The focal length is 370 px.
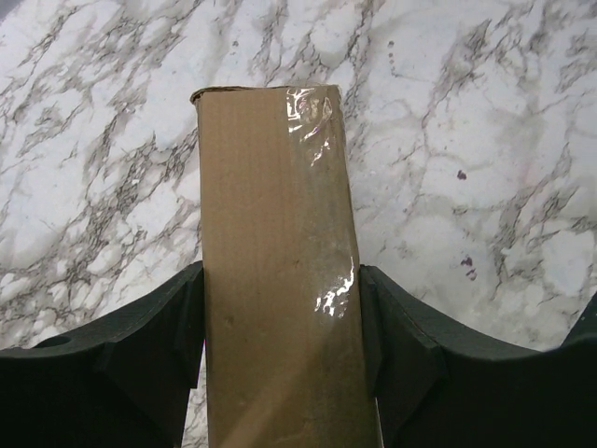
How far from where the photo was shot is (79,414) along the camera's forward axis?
6.2 centimetres

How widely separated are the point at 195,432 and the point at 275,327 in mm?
239

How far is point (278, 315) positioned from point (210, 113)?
8.6 cm

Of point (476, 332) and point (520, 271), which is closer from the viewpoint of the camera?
point (476, 332)

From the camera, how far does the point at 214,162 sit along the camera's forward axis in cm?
14.5

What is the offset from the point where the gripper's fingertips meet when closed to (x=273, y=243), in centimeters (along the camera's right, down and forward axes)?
(-0.4, -1.3, -0.9)

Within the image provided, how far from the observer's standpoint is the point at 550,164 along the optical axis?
0.323 meters

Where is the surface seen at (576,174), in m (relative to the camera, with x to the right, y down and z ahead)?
(0.242, -0.048, 0.318)

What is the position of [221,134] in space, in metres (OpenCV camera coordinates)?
(-0.032, -0.038, 0.147)

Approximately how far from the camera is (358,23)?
38.4 centimetres

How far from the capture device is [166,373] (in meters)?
0.099

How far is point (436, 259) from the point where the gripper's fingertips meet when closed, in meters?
0.209

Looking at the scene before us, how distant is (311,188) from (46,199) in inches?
14.50

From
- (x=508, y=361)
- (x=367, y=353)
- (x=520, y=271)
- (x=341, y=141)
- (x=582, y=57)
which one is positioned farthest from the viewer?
(x=582, y=57)

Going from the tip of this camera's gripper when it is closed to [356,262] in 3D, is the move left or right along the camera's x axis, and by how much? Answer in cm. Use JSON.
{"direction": "right", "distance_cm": 2.8}

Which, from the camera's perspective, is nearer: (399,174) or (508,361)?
(508,361)

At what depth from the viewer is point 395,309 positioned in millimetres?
97

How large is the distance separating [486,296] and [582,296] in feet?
0.245

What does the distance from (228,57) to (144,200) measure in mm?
179

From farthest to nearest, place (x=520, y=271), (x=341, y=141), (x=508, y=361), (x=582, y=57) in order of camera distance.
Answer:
(x=582, y=57), (x=520, y=271), (x=341, y=141), (x=508, y=361)

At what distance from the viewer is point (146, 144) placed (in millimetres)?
385

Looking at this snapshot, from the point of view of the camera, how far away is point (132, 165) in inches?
15.01

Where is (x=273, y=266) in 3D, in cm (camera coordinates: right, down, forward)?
(-1.0, 1.4, 13.8)

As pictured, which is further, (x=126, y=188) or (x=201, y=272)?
(x=126, y=188)

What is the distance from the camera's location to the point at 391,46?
0.373 meters

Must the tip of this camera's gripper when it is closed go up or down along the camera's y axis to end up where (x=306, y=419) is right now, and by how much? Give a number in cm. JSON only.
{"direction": "down", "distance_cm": 4.8}

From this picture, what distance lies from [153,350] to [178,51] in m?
0.405
